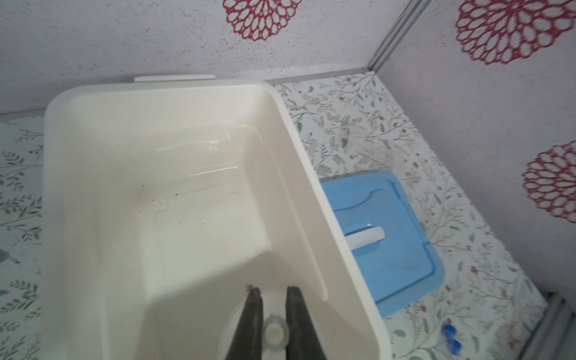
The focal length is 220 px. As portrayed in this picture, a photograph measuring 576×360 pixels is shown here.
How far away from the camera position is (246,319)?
71 mm

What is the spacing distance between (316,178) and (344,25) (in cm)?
50.6

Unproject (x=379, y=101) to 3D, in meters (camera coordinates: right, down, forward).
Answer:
(0.273, -0.222, 0.660)

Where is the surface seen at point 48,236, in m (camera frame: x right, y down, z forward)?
(-0.174, 0.038, 0.148)

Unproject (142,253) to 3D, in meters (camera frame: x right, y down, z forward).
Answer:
(-0.212, 0.100, 0.304)

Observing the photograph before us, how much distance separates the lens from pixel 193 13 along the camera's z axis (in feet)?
1.198

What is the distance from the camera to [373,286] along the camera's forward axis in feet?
1.275

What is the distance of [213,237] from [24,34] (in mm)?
374

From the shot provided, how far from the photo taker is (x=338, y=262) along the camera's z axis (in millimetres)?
221

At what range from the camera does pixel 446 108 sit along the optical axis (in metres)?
0.639

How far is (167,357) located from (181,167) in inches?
9.62

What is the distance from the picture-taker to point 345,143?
53.7 centimetres

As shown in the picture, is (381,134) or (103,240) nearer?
(103,240)

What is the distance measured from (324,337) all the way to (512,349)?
46.1 cm

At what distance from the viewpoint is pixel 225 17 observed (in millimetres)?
397

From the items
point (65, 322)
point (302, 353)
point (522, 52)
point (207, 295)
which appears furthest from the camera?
point (522, 52)

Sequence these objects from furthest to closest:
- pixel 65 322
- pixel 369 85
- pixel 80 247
pixel 369 85
pixel 80 247
pixel 65 322

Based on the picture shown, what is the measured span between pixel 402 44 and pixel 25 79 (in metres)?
0.879

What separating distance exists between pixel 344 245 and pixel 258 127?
0.197 m

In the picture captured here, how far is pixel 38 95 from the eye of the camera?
336mm

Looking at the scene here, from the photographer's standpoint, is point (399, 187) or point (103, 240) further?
point (399, 187)

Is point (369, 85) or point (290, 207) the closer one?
point (290, 207)

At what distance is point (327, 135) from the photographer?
528 millimetres
